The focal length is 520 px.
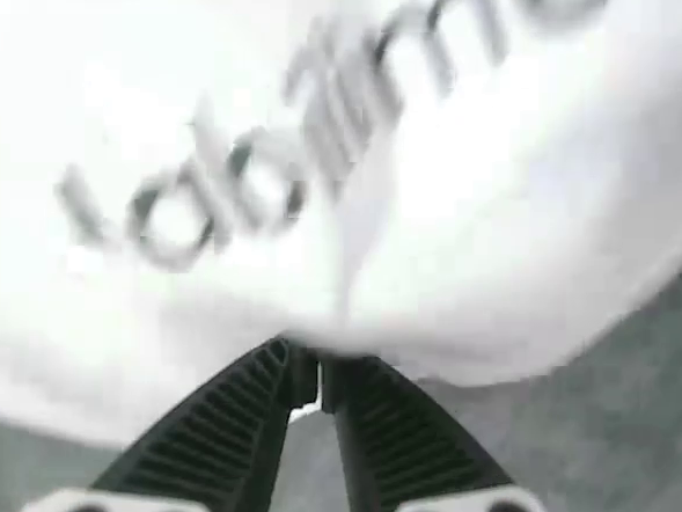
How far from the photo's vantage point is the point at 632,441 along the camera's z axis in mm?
129

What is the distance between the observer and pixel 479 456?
0.286 feet

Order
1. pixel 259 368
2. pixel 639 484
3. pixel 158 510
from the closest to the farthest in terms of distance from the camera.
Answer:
1. pixel 158 510
2. pixel 259 368
3. pixel 639 484

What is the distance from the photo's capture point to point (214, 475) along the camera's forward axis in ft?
0.28

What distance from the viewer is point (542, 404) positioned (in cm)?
12.6

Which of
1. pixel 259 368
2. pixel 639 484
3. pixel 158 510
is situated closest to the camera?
pixel 158 510

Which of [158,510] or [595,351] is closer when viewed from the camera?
[158,510]

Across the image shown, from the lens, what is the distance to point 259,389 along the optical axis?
0.10 metres

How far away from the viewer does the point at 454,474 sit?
0.277 ft

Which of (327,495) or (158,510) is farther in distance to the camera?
(327,495)

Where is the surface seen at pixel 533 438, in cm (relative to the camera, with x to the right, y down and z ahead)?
(4.9, 4.6, 13.2)

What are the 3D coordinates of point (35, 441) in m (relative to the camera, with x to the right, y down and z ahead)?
(-0.084, 0.051, 0.146)

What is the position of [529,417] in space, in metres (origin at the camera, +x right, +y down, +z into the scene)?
(0.047, 0.040, 0.128)

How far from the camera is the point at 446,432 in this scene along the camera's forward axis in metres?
0.09

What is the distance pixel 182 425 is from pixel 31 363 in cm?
6.5

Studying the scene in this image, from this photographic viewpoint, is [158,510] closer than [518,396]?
Yes

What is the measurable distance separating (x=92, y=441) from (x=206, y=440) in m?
0.07

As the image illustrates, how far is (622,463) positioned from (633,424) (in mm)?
14

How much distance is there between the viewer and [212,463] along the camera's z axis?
8.8cm

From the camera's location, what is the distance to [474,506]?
0.07 metres

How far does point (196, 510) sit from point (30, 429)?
0.09 metres

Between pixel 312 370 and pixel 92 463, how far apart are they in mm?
77

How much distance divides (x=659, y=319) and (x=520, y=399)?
0.04m
